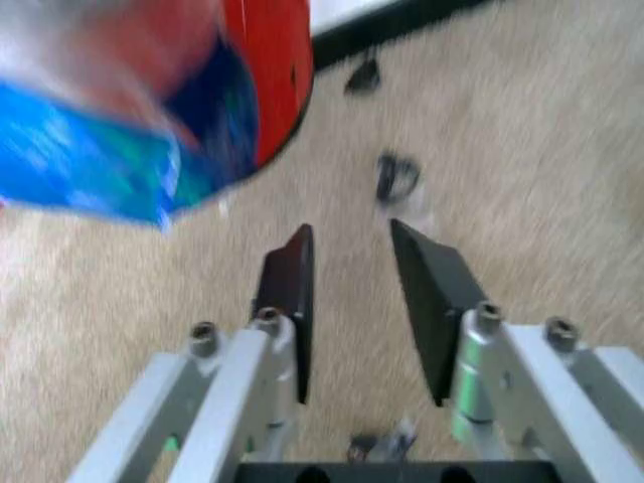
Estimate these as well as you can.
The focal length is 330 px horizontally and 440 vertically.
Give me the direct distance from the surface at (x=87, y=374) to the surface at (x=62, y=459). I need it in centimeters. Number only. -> 8.1
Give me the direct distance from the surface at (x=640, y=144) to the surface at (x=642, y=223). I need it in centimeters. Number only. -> 7.0
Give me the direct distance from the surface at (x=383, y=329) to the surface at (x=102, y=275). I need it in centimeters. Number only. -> 48.3
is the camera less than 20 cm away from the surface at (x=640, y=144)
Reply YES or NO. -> NO
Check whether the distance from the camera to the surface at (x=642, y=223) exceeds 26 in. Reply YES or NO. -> NO
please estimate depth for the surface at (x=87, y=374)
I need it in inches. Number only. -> 17.8
